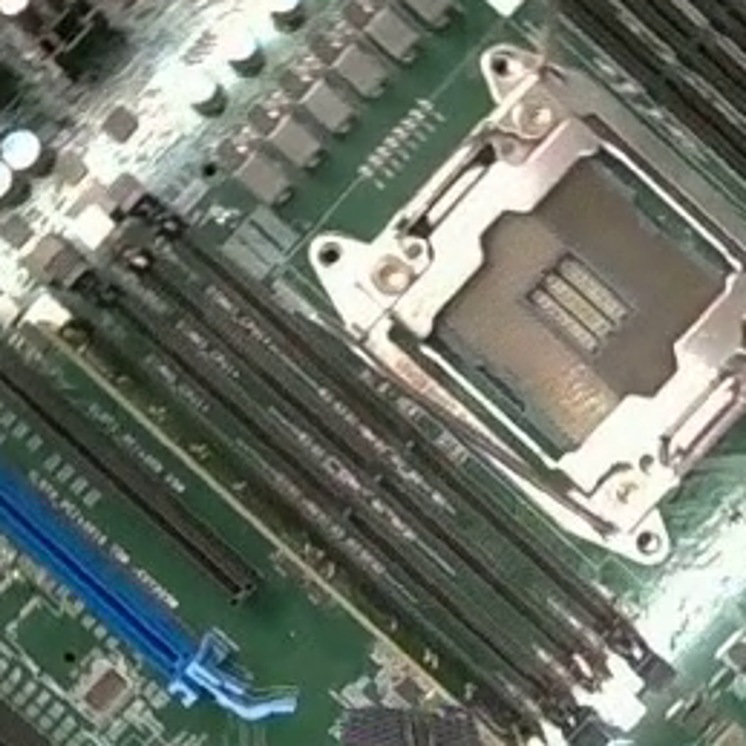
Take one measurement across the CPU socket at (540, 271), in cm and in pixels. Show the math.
Actual size ≈ 8.4 cm
Opposite edges: (435, 174), (722, 437)
Size in the image = √((722 − 435)² + (437 − 174)²) = 389 px
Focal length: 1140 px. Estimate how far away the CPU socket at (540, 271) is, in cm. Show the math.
Distance = focal length × actual size / size in the image = 1140 × 8.4 / 389 = 24.6 cm
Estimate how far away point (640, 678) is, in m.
0.245
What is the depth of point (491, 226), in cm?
24.7
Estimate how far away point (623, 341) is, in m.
0.247
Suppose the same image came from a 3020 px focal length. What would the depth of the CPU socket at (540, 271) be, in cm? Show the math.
Distance = focal length × actual size / size in the image = 3020 × 8.4 / 389 = 65.2 cm
